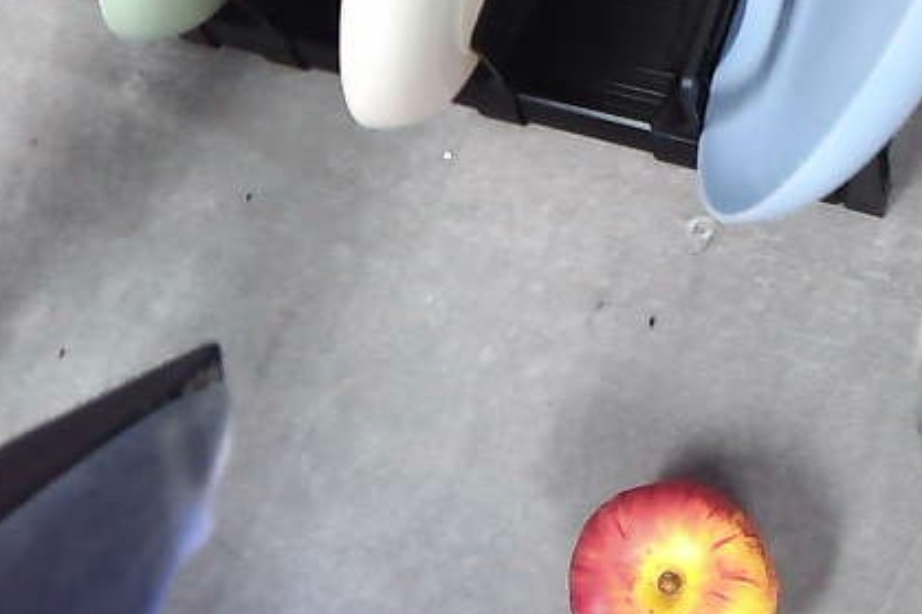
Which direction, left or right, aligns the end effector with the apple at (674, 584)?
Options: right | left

right

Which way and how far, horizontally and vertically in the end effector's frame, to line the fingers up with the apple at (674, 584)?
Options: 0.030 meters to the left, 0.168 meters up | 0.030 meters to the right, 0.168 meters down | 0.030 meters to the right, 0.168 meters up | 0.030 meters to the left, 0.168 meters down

0.030 meters to the right, 0.168 meters down

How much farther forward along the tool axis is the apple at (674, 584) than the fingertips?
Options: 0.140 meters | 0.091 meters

0.140 meters

